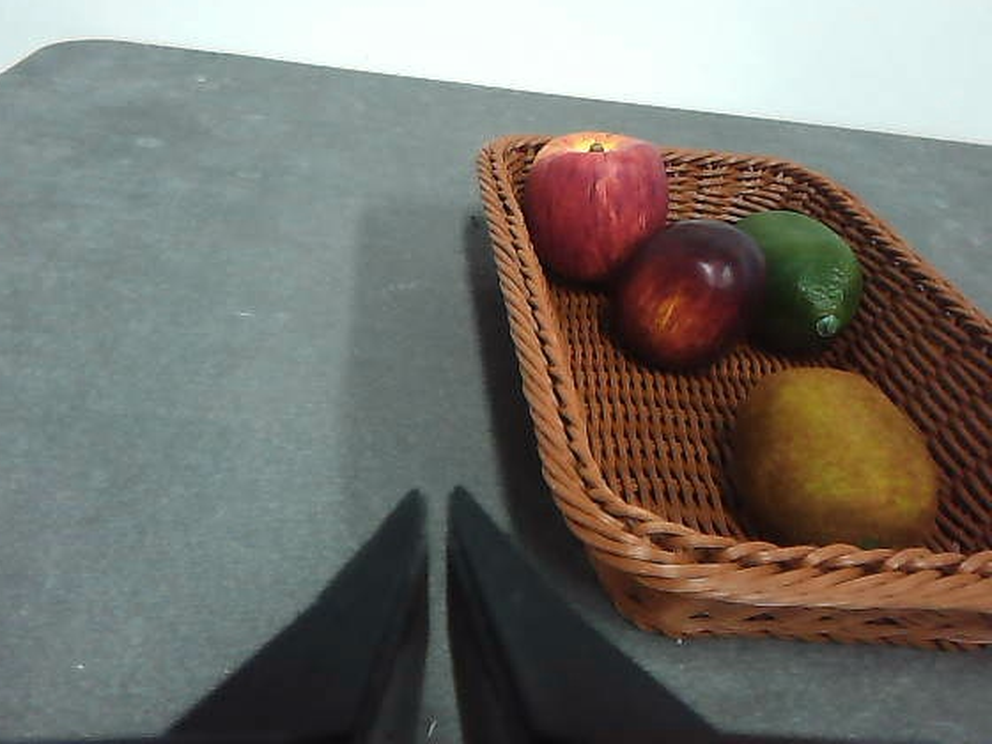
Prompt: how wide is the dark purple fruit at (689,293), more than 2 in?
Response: Yes.

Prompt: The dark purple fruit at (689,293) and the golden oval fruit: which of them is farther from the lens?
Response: dark purple fruit

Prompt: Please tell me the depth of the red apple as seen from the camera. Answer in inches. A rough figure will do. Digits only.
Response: 15

